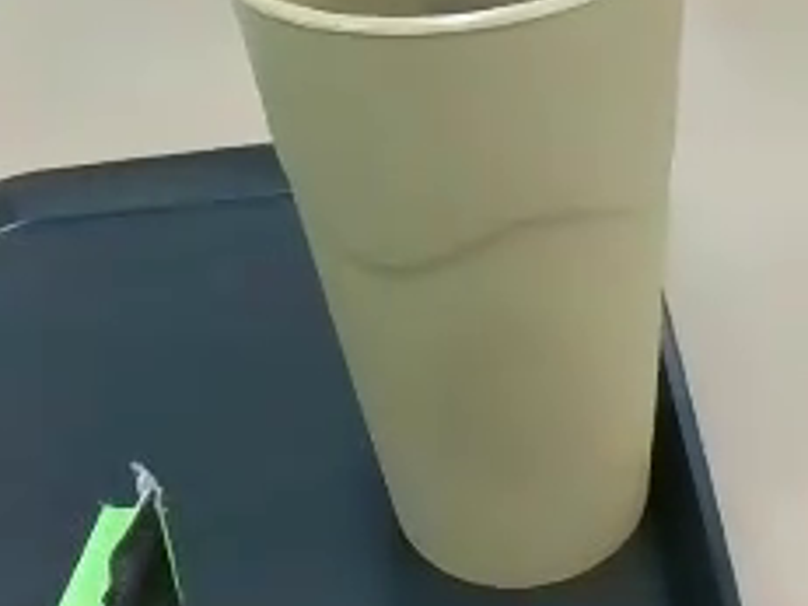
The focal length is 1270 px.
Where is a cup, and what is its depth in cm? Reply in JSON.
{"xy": [456, 145], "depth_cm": 20.7}
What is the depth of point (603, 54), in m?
0.20
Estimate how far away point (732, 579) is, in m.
0.27
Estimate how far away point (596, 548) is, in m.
0.29
